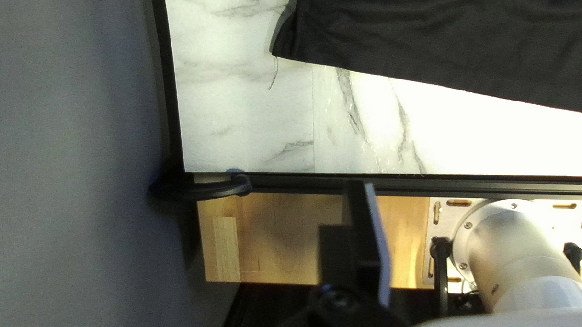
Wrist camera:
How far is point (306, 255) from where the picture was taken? 26.4 in.
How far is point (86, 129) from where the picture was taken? 18.6 in.
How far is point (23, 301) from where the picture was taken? 15.2 in.
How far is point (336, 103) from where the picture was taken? 23.2 in.
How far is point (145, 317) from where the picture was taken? 23.6 in.
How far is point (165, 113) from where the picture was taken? 24.7 in.
